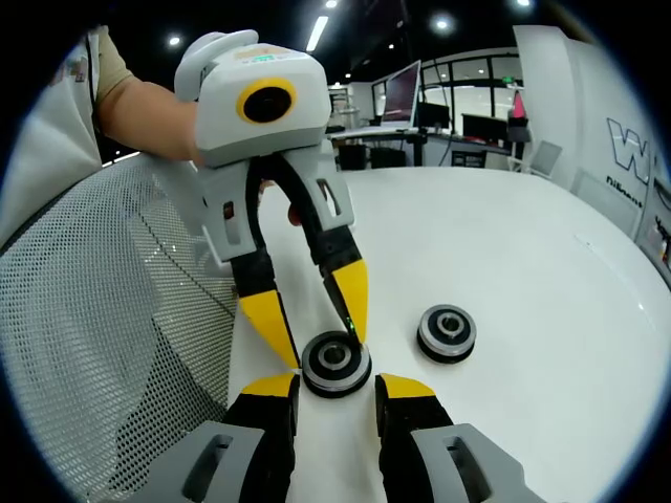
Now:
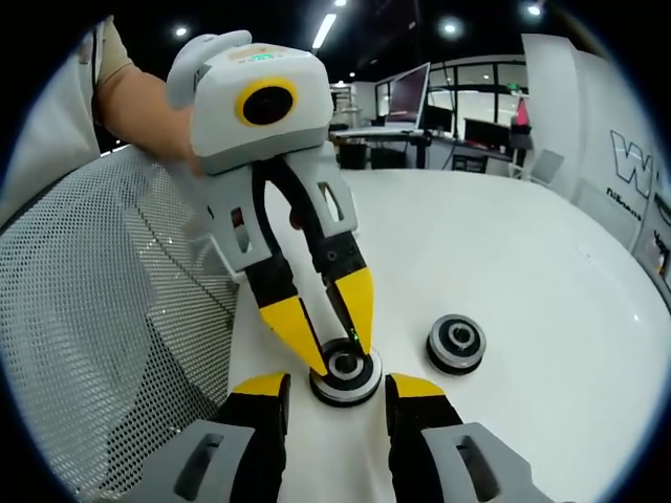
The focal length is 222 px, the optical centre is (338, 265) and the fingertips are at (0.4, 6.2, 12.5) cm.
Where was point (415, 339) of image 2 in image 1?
[406, 329]
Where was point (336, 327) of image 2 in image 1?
[331, 317]
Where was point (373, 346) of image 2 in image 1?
[365, 337]
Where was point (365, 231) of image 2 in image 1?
[361, 225]
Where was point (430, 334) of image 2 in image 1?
[420, 324]
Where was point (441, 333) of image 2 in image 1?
[430, 323]
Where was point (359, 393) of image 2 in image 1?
[348, 382]
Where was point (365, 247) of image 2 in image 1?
[361, 242]
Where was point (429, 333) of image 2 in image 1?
[419, 323]
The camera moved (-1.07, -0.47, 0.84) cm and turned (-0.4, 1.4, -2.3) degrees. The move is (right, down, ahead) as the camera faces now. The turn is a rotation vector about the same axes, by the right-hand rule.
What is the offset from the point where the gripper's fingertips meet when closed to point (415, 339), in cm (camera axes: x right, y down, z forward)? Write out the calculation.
Same point in image 1: (406, 329)
Lens distortion: too large to triangulate
Depth by eye ~ 15.1 cm
Right of the camera ~ 5.7 cm
Down from the camera ~ 5.5 cm
From the fingertips = (right, down, depth) - fingertips = (5.7, 5.5, 15.1) - (0.4, 6.2, 12.5) = (5.3, -0.7, 2.6) cm
Between the fingers? no
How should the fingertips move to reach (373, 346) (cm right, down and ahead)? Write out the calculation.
Same point in image 1: (365, 337)
Lens distortion: too large to triangulate
Depth by eye ~ 14.9 cm
Right of the camera ~ 2.5 cm
Down from the camera ~ 5.8 cm
From the fingertips = (right, down, depth) - fingertips = (2.5, 5.8, 14.9) - (0.4, 6.2, 12.5) = (2.1, -0.4, 2.4) cm
Between the fingers? no
